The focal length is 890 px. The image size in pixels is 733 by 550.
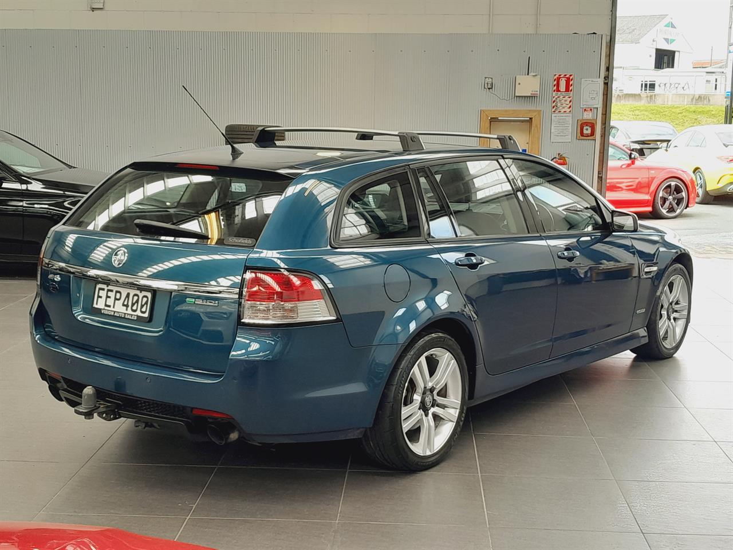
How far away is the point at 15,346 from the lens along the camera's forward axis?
611 centimetres

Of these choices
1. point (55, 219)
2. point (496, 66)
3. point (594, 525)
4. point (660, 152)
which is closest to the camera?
point (594, 525)

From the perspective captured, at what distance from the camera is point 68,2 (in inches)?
408

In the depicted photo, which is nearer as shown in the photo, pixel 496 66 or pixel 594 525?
pixel 594 525

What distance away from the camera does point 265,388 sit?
3.34 metres

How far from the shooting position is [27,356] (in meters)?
5.86

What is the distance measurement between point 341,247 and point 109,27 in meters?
7.93

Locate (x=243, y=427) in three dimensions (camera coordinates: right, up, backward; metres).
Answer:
(-0.47, -0.58, -3.40)

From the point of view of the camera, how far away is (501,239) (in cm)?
431

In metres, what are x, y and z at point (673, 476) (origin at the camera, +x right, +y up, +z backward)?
(1.36, -0.89, -3.97)

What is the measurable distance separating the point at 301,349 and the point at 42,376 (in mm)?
1316

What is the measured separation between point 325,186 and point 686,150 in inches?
621

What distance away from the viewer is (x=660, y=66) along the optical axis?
4816 cm

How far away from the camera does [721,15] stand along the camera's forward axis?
104 feet

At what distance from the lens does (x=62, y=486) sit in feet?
12.3

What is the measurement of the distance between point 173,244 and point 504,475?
5.74 ft

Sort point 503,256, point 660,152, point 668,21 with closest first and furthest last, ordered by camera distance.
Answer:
point 503,256 → point 660,152 → point 668,21

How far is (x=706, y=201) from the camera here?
17312mm

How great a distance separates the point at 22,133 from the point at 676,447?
28.7ft

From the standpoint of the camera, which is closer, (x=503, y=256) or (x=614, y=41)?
(x=503, y=256)

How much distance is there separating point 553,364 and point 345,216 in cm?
164

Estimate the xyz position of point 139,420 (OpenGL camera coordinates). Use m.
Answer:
(-0.91, -0.58, -3.59)

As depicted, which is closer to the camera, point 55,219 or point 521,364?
point 521,364
